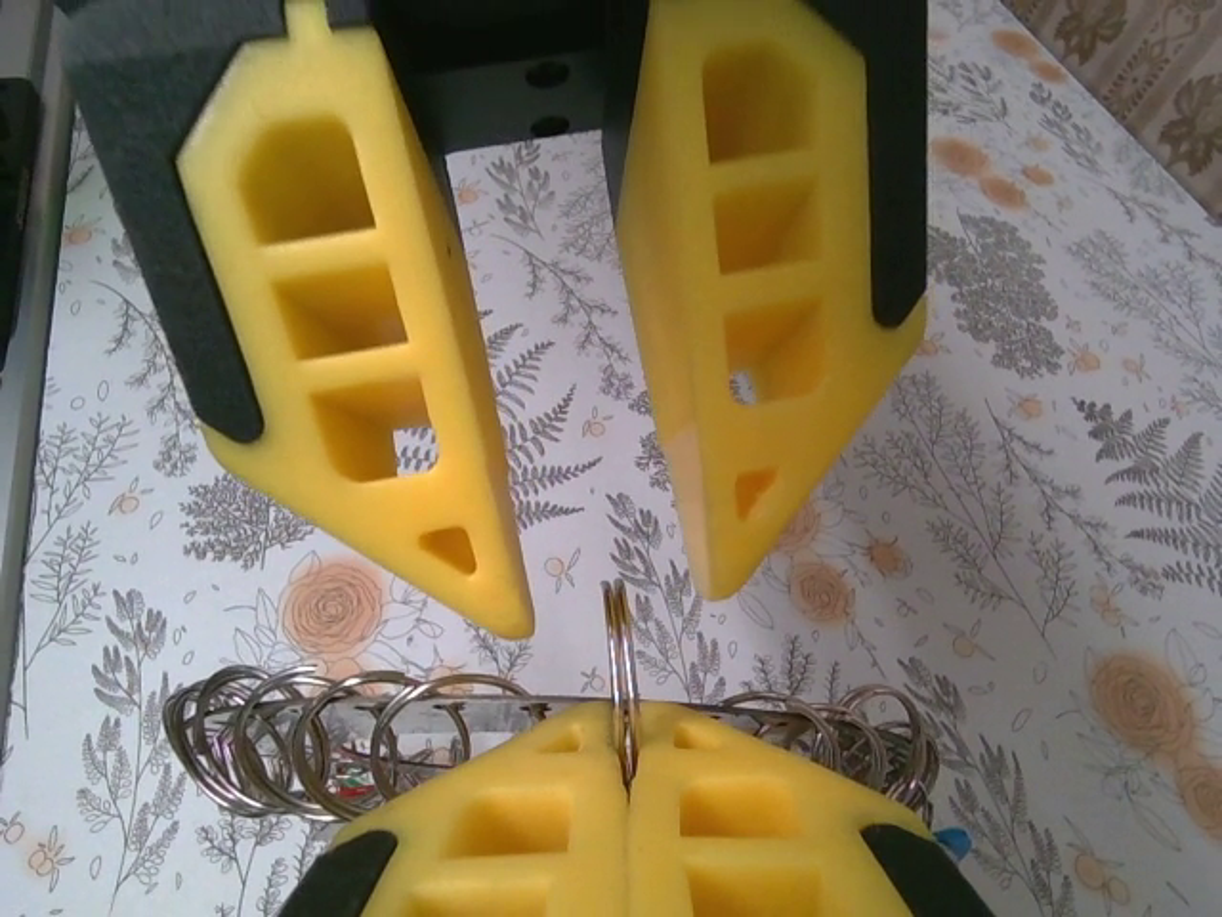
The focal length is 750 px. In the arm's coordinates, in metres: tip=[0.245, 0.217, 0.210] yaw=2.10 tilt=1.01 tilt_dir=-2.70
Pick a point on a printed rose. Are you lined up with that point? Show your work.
Printed rose: at (1138, 702)
Spot straight below the gripper: (544, 864)
Error right in the picture ≈ 0.250 m
Error up in the picture ≈ 0.059 m
Picture right, in the arm's axes = (cos(yaw), sin(yaw)) = (cos(2.10), sin(2.10)) = (-0.505, 0.863)
Picture up, in the arm's axes = (-sin(yaw), cos(yaw)) = (-0.863, -0.505)
Move = error right × picture right + error up × picture up = 0.250 × (-0.505, 0.863) + 0.059 × (-0.863, -0.505) = (-0.177, 0.186) m
New position = tip + move = (0.245, 0.217) + (-0.177, 0.186) = (0.068, 0.403) m
Distance to move = √((-0.177)² + 0.186²) = 0.257 m
Lined up (within 0.02 m)? 0.257 ≥ 0.02, so no
